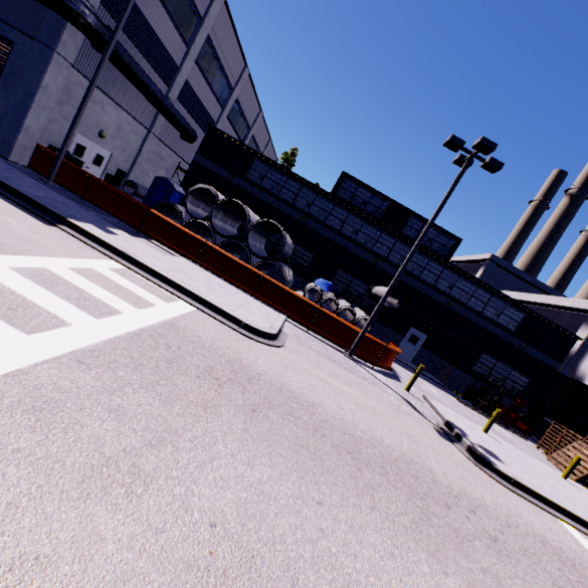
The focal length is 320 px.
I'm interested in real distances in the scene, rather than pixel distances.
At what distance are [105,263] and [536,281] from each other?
48819mm

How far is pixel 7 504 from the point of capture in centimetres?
240

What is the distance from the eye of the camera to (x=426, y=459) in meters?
8.01

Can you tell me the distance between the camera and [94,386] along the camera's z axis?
13.5 feet

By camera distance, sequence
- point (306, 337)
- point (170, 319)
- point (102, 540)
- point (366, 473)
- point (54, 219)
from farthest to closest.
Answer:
point (306, 337) → point (54, 219) → point (170, 319) → point (366, 473) → point (102, 540)

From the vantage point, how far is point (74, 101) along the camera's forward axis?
15.9m

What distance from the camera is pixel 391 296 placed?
64.5 ft

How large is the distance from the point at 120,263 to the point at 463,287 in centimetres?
2189

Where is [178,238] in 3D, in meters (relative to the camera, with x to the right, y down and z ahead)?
(-5.30, -2.53, 14.80)

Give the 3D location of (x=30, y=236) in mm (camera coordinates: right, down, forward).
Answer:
(-6320, -1370, 7731)

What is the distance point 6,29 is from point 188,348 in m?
17.7

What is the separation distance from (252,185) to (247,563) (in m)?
22.8

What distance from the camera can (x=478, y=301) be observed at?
22973 mm

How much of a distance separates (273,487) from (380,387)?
9111mm

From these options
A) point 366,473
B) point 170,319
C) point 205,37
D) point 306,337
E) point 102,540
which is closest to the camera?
point 102,540

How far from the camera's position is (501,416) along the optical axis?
73.8 ft

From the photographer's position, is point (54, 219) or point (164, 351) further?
point (54, 219)

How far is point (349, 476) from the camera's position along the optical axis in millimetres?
5338

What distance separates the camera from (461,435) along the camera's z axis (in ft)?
36.6

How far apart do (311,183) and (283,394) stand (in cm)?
1870

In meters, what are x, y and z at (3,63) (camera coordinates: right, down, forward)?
(-12.91, -10.22, 14.49)

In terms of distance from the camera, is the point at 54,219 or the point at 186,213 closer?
the point at 54,219

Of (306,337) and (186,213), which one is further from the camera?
(186,213)
